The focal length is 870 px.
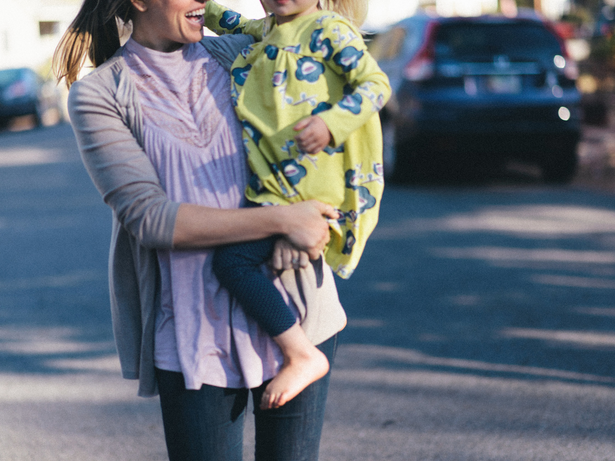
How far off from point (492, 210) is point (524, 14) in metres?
2.61

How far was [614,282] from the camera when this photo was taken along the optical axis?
5.77m

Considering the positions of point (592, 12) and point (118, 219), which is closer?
point (118, 219)

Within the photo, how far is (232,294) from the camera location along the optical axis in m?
1.89

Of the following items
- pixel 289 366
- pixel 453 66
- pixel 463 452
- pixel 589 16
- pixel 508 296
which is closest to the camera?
pixel 289 366

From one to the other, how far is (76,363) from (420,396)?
1.87 meters

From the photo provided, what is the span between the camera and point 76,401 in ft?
13.6

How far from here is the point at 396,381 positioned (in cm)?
423

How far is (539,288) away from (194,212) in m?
4.22

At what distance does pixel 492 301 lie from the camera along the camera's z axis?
17.8ft

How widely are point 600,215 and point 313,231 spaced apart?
260 inches

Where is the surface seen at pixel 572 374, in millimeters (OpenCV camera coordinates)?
(1296, 707, 4249)

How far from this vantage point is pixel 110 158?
1.83m

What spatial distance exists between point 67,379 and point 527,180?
6.85m

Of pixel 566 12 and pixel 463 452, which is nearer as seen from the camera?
pixel 463 452

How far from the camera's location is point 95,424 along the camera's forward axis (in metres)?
3.86

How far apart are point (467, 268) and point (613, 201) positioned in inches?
120

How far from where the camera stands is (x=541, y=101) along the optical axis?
9.01 m

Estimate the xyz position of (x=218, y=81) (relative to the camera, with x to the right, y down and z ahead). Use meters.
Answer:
(-0.21, -0.35, 2.01)

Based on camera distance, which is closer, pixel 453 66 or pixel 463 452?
pixel 463 452

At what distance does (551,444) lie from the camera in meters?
3.52

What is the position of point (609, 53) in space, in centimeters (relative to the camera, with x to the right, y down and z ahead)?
(539, -317, 1554)

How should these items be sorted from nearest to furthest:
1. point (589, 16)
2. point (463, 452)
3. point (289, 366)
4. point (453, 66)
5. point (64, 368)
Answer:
1. point (289, 366)
2. point (463, 452)
3. point (64, 368)
4. point (453, 66)
5. point (589, 16)
